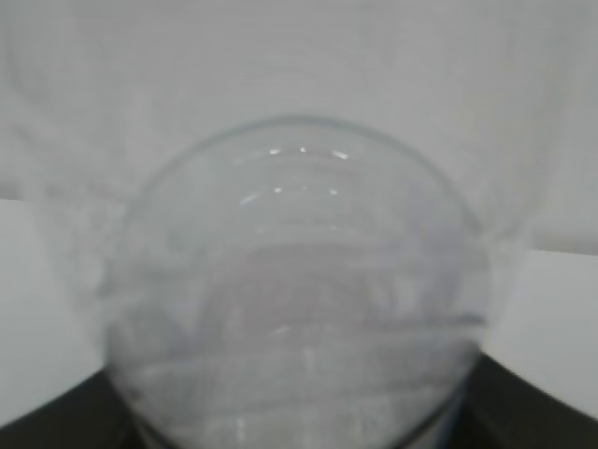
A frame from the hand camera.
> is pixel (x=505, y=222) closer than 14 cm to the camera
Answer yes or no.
no
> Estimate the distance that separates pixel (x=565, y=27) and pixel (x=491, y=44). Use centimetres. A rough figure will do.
3 cm
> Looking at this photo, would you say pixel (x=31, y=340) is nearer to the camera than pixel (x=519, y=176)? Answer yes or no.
yes
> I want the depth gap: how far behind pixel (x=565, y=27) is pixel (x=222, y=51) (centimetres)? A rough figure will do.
4 cm
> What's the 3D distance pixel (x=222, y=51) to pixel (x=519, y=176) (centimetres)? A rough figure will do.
19 cm
